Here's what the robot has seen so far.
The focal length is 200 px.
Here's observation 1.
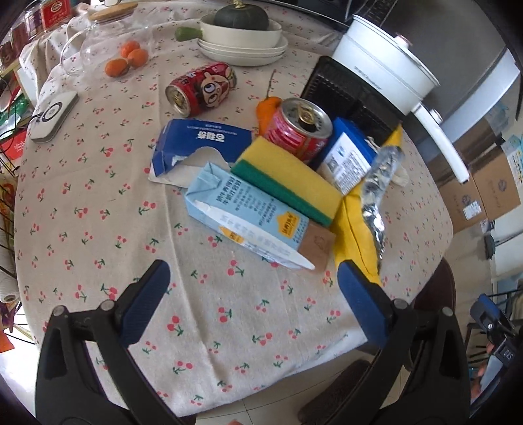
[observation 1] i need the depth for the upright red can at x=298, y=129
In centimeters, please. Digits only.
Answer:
14.1
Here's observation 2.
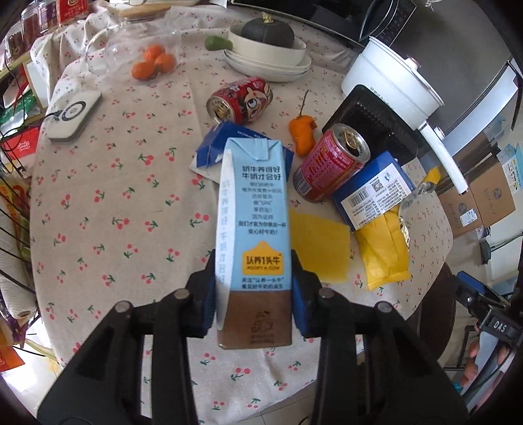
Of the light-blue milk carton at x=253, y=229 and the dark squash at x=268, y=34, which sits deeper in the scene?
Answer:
dark squash
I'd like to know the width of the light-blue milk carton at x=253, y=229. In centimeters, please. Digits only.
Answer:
3.6
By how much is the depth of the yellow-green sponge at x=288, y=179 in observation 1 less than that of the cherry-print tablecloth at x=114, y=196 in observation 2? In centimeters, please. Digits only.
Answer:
2.6
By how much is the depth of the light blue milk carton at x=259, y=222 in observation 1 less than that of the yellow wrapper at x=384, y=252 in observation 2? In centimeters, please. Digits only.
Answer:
3.4
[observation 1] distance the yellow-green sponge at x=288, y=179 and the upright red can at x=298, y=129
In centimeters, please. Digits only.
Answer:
4.0
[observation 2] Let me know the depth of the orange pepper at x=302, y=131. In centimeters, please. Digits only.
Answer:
24.6
